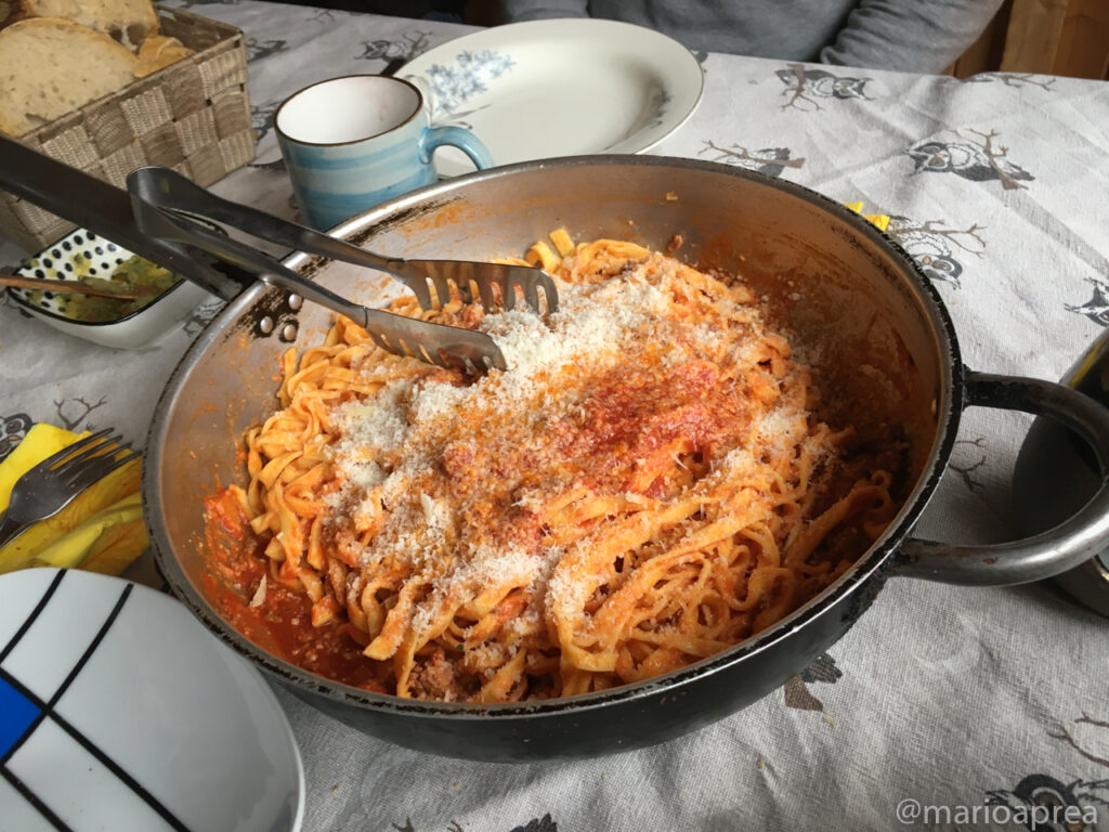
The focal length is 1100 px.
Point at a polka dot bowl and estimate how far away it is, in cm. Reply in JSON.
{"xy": [99, 264], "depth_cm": 63.1}
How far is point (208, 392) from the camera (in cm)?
51.1
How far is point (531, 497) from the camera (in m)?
0.476
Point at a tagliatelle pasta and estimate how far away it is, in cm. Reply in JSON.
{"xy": [552, 493], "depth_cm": 47.8}
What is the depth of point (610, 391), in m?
0.520
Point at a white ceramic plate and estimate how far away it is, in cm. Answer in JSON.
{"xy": [558, 89], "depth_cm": 75.7}
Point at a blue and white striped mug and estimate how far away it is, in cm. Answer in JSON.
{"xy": [361, 144], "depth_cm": 57.7}
